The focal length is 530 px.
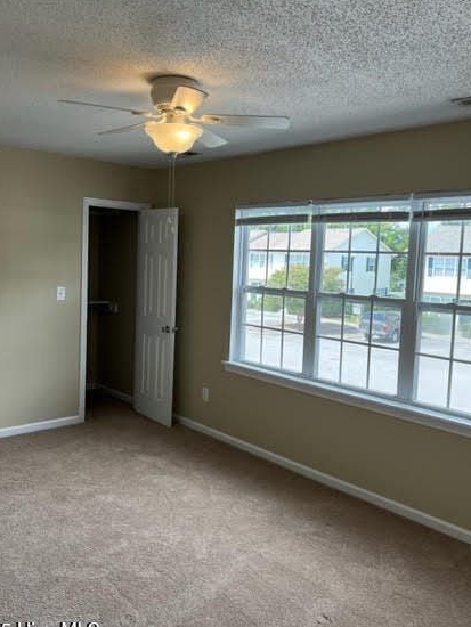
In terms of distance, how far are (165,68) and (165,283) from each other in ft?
9.04

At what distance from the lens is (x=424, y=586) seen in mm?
2738

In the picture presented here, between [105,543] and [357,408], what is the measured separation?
1.83 m

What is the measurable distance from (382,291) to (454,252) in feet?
1.78

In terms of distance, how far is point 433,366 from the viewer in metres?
3.38

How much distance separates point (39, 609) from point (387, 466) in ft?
7.29

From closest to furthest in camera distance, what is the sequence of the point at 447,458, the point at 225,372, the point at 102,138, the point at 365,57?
the point at 365,57 → the point at 447,458 → the point at 102,138 → the point at 225,372

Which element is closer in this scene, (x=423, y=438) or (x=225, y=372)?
(x=423, y=438)

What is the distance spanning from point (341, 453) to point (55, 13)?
317 cm

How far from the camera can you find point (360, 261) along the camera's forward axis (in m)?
3.72

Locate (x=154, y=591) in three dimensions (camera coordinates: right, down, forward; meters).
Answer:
(-0.39, 1.34, 2.58)

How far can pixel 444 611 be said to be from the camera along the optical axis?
255cm

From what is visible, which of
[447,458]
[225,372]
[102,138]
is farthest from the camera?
[225,372]

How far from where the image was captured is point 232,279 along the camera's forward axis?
15.0 feet

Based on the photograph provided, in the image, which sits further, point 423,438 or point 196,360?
point 196,360

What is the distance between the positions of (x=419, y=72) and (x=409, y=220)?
1.20m

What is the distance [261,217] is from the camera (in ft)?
14.1

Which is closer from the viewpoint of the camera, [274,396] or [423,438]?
[423,438]

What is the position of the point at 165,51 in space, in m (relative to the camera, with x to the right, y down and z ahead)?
(-0.29, -1.09, 2.16)

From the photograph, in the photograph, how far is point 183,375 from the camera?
5122 millimetres

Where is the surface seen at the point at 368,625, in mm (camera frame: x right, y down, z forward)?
(597, 1397, 2428)

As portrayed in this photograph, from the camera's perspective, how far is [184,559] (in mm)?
2865

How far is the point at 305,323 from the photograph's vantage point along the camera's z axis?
13.4 ft
